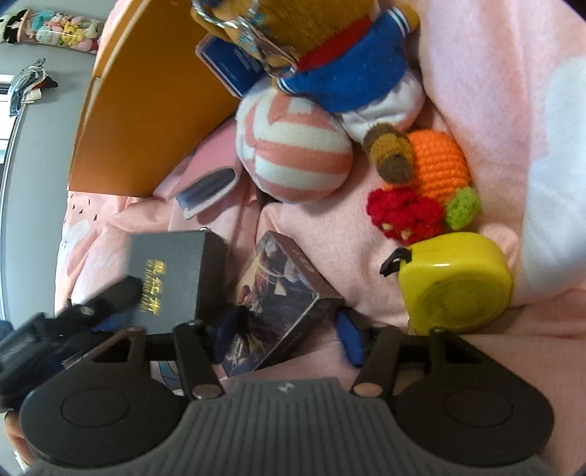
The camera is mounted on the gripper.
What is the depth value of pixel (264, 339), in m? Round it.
The depth is 0.13 m.

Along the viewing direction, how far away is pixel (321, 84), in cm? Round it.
It's 10 cm away.

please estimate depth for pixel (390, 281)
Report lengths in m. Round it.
Approximately 0.13 m.

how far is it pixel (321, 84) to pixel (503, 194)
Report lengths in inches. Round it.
It comes to 4 in.

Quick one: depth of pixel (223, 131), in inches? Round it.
About 9 in.

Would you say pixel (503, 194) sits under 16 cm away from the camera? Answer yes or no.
yes

